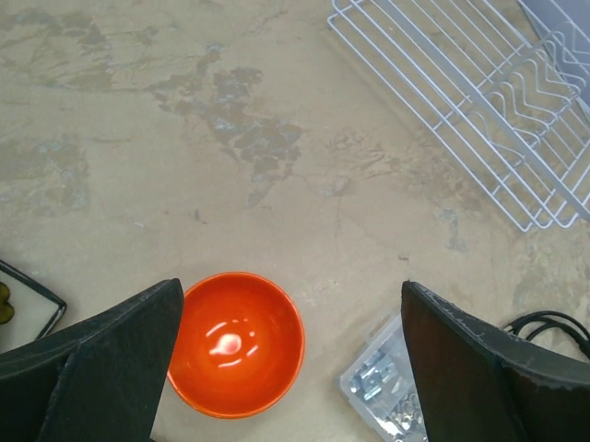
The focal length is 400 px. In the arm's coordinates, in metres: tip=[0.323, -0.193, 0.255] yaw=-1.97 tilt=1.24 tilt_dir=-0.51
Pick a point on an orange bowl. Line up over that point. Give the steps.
Orange bowl: at (235, 343)
Spot straight below the gripper: (224, 340)
Offset right in the image ≈ 0.009 m
Offset up in the image ≈ -0.001 m
Image right, in the arm's axes = (cos(yaw), sin(yaw)) = (cos(-1.97), sin(-1.97)) = (-0.389, -0.921)
Image up, in the arm's axes = (-sin(yaw), cos(yaw)) = (0.921, -0.389)
Move = offset right * image right + offset up * image up = 0.009 * (-0.389, -0.921) + (-0.001) * (0.921, -0.389) = (-0.004, -0.008) m
New position = tip + move = (0.323, -0.193) + (-0.004, -0.008) = (0.319, -0.201) m
Length of the move = sqrt((-0.004)^2 + (-0.008)^2) = 0.009 m
Lined up before the move (within 0.02 m)? 0.009 < 0.02, so yes
